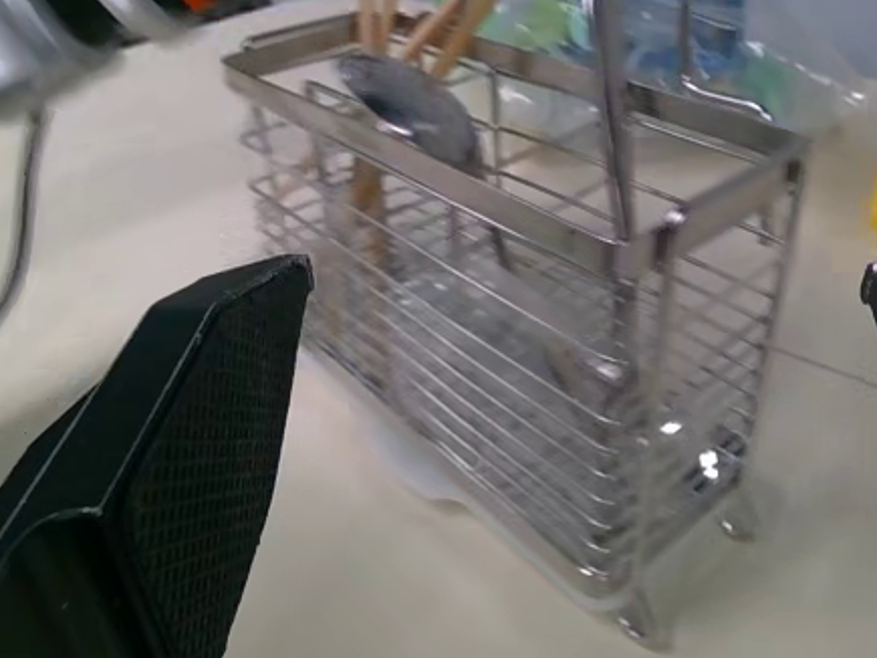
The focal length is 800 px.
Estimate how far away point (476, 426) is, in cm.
26.2
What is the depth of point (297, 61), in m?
0.307
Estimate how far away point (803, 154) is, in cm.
21.2
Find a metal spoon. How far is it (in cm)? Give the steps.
Position in the image: (408, 101)
Endpoints: (341, 61), (481, 146)
Size in the image = √((481 - 341)² + (146 - 61)²) = 164 px
True size ≈ 4.6 cm
Distance from the camera = focal length · true size / size in the image = 800 · 4.6 / 164 = 22.4 cm
